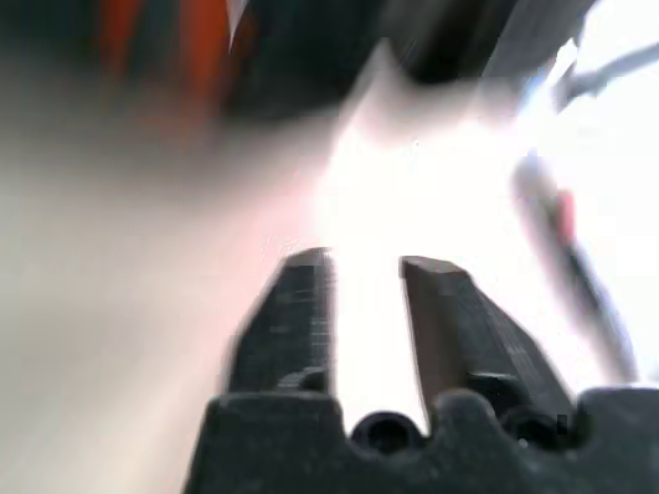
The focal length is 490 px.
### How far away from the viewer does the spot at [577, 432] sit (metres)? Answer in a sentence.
The distance from the camera to the spot at [577, 432] is 0.060m.

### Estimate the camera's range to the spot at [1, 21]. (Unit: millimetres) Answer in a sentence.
The range from the camera to the spot at [1, 21] is 110mm.

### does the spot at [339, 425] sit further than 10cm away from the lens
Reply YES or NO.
NO.

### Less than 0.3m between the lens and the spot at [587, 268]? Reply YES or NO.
NO.

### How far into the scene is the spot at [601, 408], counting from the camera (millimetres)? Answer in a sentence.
The distance from the camera to the spot at [601, 408] is 60mm.

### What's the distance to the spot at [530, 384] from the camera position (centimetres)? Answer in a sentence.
The spot at [530, 384] appears at a camera distance of 6.8cm.

